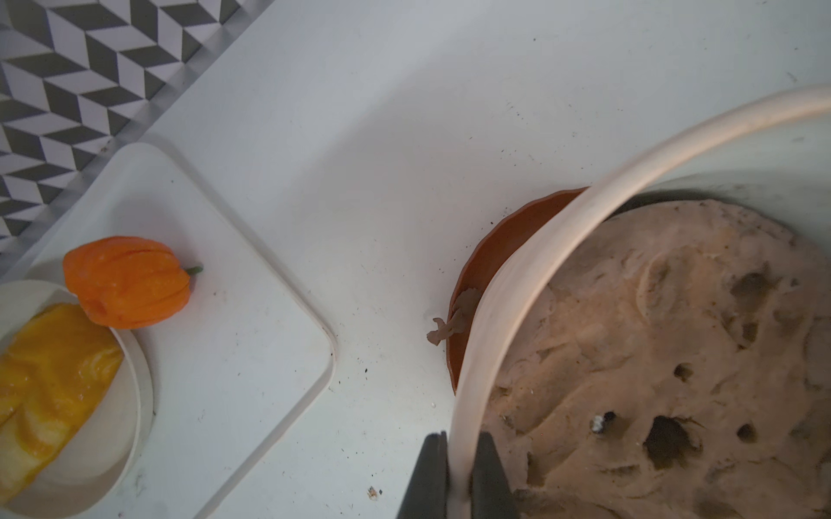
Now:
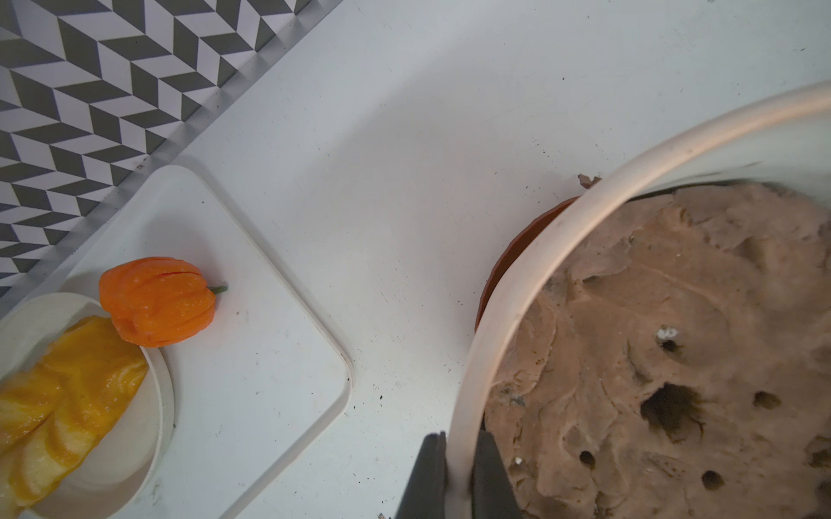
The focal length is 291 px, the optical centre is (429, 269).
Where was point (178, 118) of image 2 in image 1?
[142, 97]
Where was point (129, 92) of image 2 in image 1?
[86, 67]
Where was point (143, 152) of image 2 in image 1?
[106, 134]
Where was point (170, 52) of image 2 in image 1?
[128, 23]
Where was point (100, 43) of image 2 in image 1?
[50, 10]
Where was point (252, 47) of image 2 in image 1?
[216, 19]
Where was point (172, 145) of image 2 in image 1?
[137, 126]
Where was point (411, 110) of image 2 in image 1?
[386, 76]
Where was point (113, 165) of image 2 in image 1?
[75, 148]
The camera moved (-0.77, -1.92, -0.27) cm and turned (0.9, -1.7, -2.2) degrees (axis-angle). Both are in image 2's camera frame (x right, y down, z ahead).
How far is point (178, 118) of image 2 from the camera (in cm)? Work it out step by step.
Same point in image 1: (142, 97)
Lens distortion: small, but non-square pixels can throw off triangulation
Depth by eye ≈ 28.0 cm
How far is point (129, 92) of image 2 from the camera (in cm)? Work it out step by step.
Same point in image 1: (86, 67)
Lens distortion: small, but non-square pixels can throw off triangulation
Depth by eye ≈ 24.8 cm
